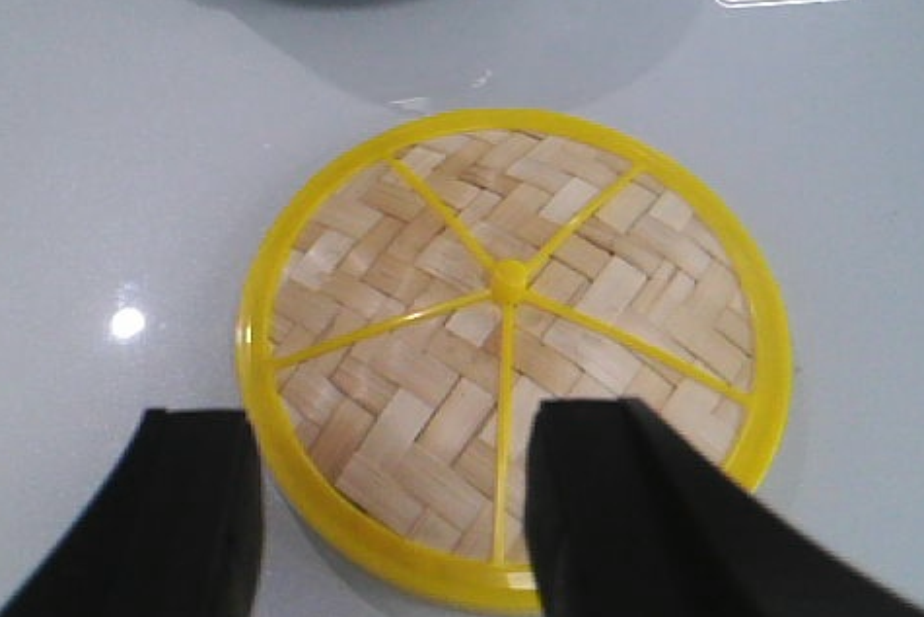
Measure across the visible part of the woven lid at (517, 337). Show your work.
True size: about 22.0 cm
Edge pixels: (276, 478), (730, 214)
Size in pixels = sqrt((730 - 276)^2 + (478 - 214)^2) = 525 px
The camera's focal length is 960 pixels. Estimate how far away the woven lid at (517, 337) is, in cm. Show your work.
Distance from the camera = focal length * true size / size in pixels = 960 * 22.0 / 525 = 40.2 cm
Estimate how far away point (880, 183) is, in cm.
44.6
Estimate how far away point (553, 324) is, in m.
0.367
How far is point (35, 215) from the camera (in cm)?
45.2
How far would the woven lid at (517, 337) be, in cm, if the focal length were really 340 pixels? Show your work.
Distance from the camera = focal length * true size / size in pixels = 340 * 22.0 / 525 = 14.2 cm
